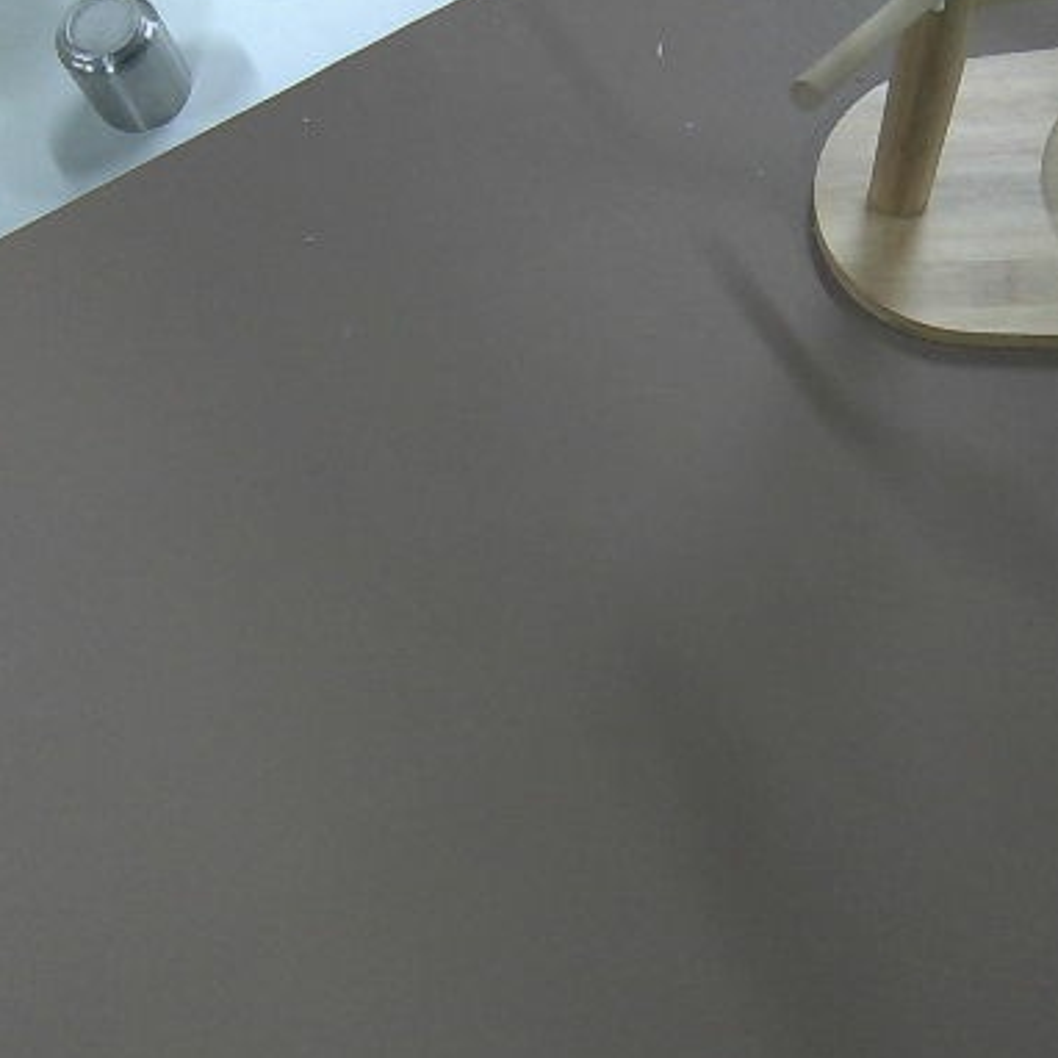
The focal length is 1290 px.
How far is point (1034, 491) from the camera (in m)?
0.488
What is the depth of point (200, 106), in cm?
71.7
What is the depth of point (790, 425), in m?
0.507
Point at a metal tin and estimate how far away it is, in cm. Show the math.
Position in the image: (114, 45)
Endpoints: (78, 86), (170, 33)
Size in the image = sqrt((170 - 78)^2 + (86 - 33)^2) = 106 px
Real size: about 5.5 cm
Distance = focal length * real size / size in the image = 1290 * 5.5 / 106 = 66.9 cm
